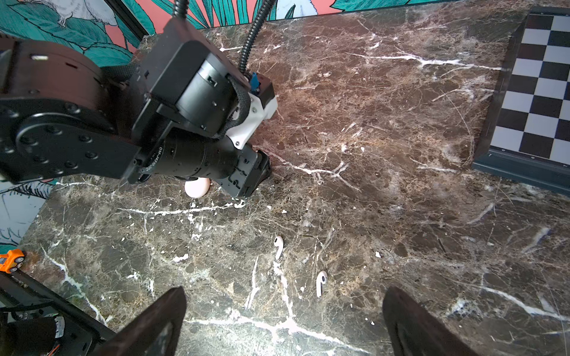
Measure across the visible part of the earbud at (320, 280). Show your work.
True span ≈ 3.0 cm
Edges: (316, 292), (324, 271)
Apparent span = sqrt((324 - 316)^2 + (292 - 271)^2) = 22 px
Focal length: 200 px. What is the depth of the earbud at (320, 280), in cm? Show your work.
Distance from the camera = focal length * true span / apparent span = 200 * 3.0 / 22 = 27.3 cm
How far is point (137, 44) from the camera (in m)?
0.709
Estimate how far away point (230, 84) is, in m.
0.158
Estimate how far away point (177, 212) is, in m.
0.392
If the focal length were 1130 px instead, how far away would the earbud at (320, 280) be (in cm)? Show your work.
Distance from the camera = focal length * true span / apparent span = 1130 * 3.0 / 22 = 154.1 cm
